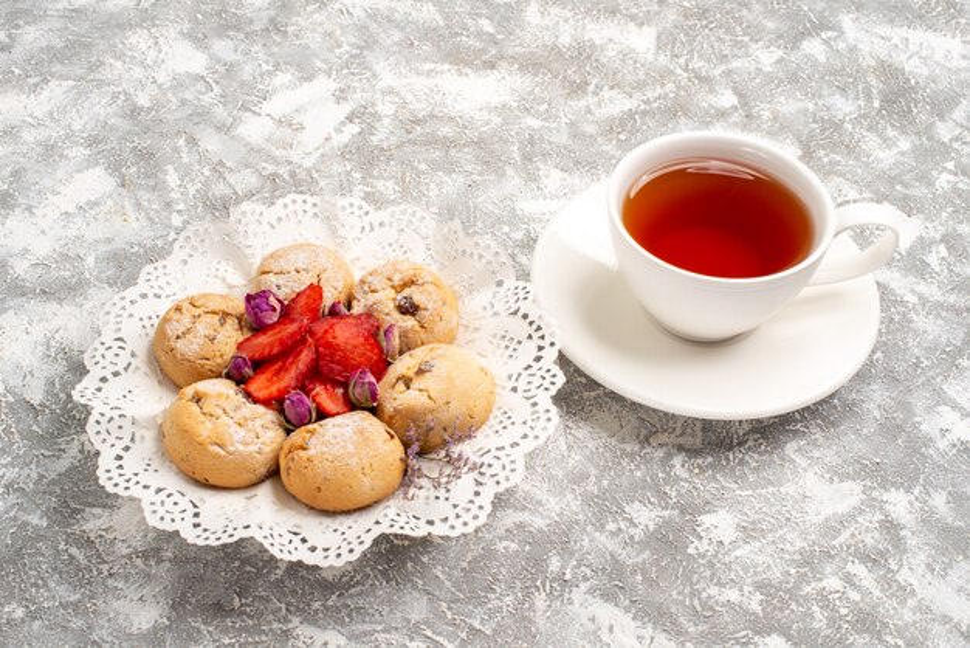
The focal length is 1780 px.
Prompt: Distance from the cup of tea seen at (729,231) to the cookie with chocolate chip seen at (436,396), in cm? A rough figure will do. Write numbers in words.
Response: Sixteen centimetres.

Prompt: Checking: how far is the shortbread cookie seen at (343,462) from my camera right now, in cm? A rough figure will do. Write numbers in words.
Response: Seventy centimetres.

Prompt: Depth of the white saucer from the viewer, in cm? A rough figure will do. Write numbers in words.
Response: Seventy-eight centimetres.

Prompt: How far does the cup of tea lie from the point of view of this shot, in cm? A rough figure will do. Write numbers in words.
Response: Seventy-nine centimetres.

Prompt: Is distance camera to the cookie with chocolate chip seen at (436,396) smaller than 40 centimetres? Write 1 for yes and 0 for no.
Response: 0

